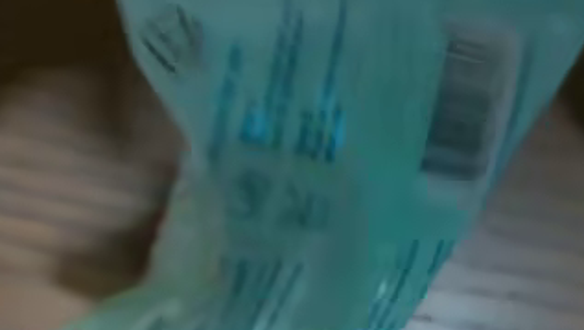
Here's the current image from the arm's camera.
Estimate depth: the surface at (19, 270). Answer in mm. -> I'd estimate 151 mm.
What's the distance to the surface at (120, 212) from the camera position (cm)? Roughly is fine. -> Roughly 14 cm.
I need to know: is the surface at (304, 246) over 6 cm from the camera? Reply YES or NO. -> YES
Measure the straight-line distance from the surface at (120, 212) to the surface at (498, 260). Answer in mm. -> About 89 mm apart.
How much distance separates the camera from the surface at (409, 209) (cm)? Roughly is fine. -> It's about 9 cm away.
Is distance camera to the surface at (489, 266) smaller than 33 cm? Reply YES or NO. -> YES
